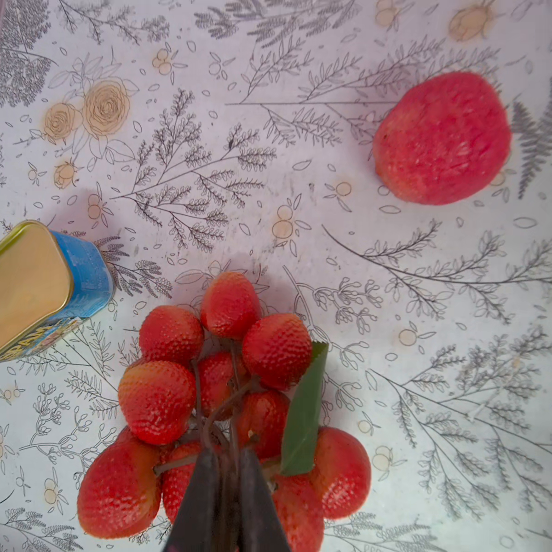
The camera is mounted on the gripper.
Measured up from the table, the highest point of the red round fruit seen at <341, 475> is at 4.8 cm.
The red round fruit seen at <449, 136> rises 4.9 cm from the table.
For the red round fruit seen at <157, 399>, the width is 3.7 cm.
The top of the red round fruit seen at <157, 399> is 6.2 cm above the table.
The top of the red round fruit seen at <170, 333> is 4.1 cm above the table.
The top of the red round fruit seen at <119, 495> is 7.4 cm above the table.
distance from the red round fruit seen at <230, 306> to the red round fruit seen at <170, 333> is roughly 3.4 cm
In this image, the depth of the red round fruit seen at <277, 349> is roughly 14.7 cm.
